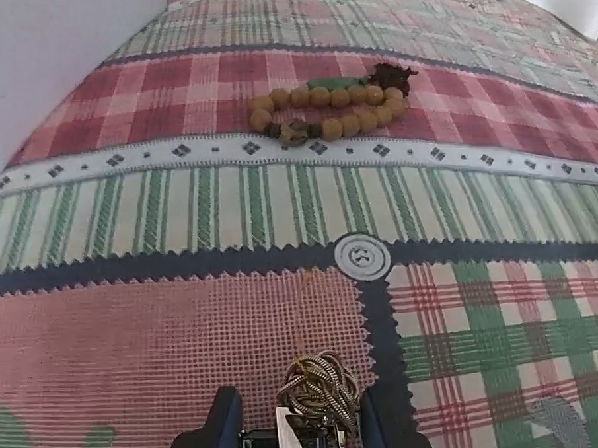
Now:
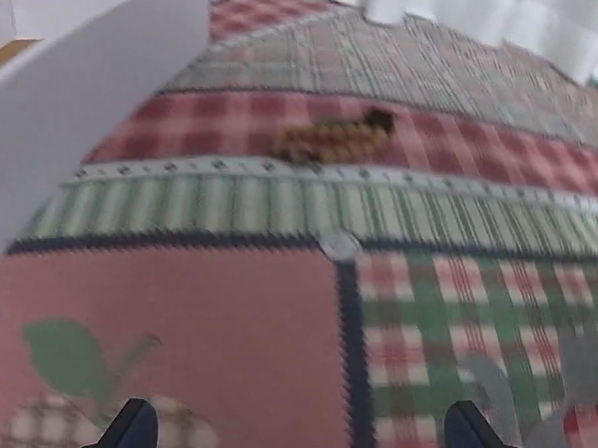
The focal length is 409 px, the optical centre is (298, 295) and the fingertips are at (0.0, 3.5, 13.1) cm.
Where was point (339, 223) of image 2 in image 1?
[357, 224]
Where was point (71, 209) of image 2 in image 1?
out of view
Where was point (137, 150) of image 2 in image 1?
[73, 142]
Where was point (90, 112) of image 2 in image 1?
[8, 99]
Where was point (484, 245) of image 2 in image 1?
[542, 242]
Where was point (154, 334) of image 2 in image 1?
[108, 421]
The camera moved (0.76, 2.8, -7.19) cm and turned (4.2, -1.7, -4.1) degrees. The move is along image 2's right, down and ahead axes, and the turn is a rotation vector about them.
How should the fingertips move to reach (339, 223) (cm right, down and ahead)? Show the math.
Match in image 1: (357, 224)
Lens distortion: small
With the camera's turn undone = (357, 224) rotated by (-4.2, 1.7, 4.1) degrees = (373, 259)
Parallax in y = 259 - 223 = 36 px
Pixels from centre = 259 - 295 = -36 px
Depth = (focal length * move down - pixels from centre * move ahead) / parallax = (409 * 2.8 - (-36) * (-7.19)) / 36 = (1145.2 - 258.84) / 36 = 886.36 / 36 = 24.6 cm
Right of the camera = (x - centre x) * depth / focal length = (339 - 298) * 24.6 / 409 = 2.5 cm
Down from the camera = (y - centre y) * depth / focal length = (223 - 295) * 24.6 / 409 = -4.3 cm
From the fingertips = (right, down, depth) - fingertips = (2.5, -4.3, 24.6) - (0.0, 3.5, 13.1) = (2.5, -7.8, 11.5) cm
If I closed now, would that point be between the fingertips? no
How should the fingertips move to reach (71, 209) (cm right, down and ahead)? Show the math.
Match in image 1: out of view, so can't triangulate
Depth by eye: about 22.9 cm
Right of the camera: about -14.6 cm
Down from the camera: about -5.6 cm
From the fingertips = (right, down, depth) - fingertips = (-14.6, -5.6, 22.9) - (0.0, 3.5, 13.1) = (-14.6, -9.1, 9.8) cm
If I closed now, would that point be between the fingertips? no
